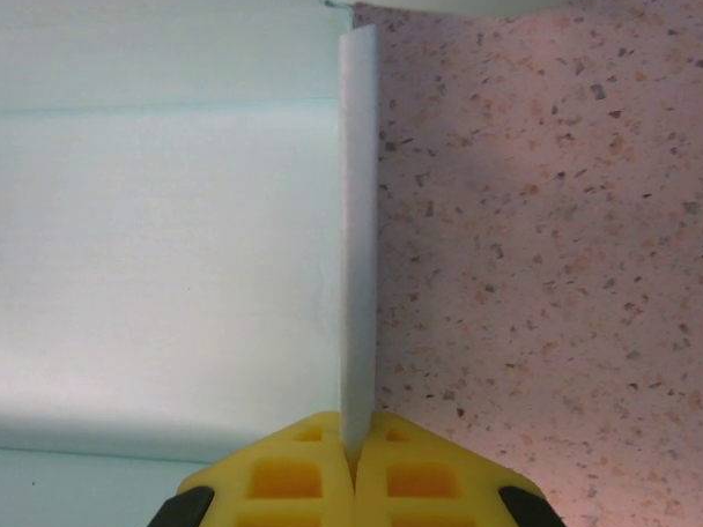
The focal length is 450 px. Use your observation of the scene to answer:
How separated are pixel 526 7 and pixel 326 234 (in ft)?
0.28

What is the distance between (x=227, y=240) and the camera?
12.5 centimetres

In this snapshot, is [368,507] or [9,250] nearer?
[368,507]

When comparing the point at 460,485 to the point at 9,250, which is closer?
the point at 460,485

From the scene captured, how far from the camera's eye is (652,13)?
12.5 centimetres

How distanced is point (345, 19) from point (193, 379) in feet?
0.34

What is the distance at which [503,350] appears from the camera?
125 millimetres

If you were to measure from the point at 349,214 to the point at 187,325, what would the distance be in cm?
7.2

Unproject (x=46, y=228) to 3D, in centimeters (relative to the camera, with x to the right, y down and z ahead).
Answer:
(-8.9, -1.0, 13.0)

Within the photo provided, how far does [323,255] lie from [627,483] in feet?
0.34

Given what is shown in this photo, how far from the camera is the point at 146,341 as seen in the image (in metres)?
0.13

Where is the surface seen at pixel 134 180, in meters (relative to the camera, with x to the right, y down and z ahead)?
(-0.061, -0.023, 0.128)

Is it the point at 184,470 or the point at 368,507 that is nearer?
the point at 368,507

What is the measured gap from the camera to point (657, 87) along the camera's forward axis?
0.12 meters

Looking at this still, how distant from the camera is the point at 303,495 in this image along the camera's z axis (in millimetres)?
72

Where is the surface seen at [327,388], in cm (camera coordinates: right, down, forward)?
(-0.6, 3.4, 12.2)

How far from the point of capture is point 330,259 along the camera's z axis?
12.1 centimetres

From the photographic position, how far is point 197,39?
119 mm

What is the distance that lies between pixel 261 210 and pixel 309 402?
5.4 centimetres

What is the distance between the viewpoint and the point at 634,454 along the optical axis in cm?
12.1

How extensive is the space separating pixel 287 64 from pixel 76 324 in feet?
0.31
